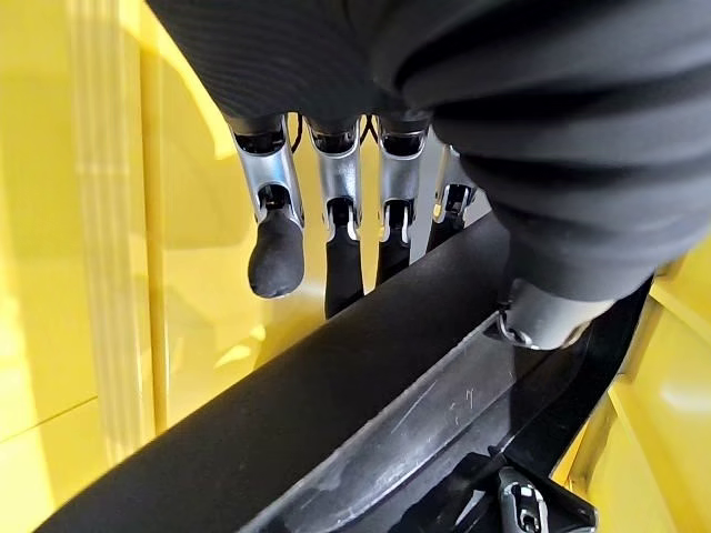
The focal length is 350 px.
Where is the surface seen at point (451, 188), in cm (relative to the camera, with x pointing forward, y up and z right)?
(14.5, 4.1, 3.7)

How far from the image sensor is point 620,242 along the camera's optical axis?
0.06 m

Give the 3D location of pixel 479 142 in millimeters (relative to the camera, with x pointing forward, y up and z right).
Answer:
(59, 24, 20)

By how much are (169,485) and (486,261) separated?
10.0 centimetres

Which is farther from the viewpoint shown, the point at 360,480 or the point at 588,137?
the point at 360,480

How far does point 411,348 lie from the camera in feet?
0.29

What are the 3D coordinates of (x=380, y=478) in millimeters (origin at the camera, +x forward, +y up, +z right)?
(175, -96, 9)

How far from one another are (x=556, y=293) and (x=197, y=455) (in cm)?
8.5

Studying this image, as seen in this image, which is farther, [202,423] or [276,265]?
[276,265]

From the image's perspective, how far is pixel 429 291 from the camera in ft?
0.34

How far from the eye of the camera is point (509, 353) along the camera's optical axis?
21.3 centimetres

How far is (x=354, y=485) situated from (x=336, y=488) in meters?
0.01

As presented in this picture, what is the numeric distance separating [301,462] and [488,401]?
174 mm

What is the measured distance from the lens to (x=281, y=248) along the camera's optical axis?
0.388 feet

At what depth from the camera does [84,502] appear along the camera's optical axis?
67mm

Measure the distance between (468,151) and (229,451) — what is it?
0.248ft

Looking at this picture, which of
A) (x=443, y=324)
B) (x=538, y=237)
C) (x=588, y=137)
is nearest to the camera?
(x=588, y=137)

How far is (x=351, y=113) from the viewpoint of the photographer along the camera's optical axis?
3.19 inches

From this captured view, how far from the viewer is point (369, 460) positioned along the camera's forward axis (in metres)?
0.17

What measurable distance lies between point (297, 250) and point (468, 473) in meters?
0.18

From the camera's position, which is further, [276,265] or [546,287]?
[276,265]

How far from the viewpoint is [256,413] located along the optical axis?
7.8cm

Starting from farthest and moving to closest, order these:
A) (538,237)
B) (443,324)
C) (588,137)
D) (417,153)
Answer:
(417,153)
(443,324)
(538,237)
(588,137)
